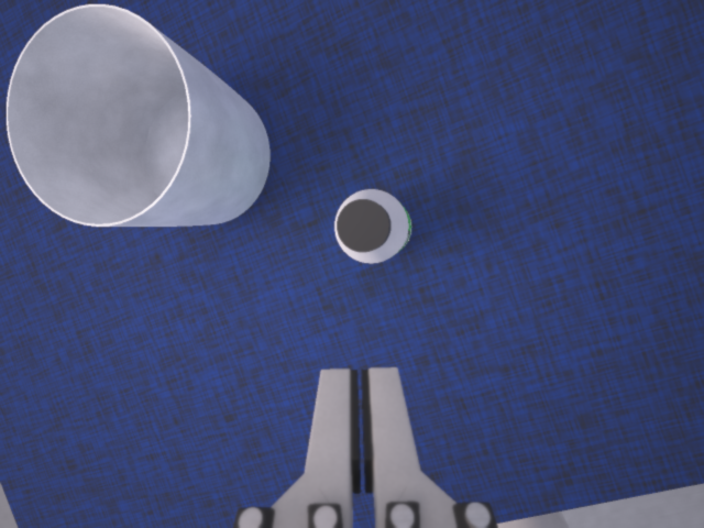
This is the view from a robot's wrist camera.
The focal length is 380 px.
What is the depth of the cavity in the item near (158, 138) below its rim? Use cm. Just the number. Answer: 11.5
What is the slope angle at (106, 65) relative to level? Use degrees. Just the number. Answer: 89
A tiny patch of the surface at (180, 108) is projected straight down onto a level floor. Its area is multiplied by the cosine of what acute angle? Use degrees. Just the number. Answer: 0
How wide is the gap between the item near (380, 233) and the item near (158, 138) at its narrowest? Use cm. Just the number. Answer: 8.5
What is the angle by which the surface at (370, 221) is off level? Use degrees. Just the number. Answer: 0
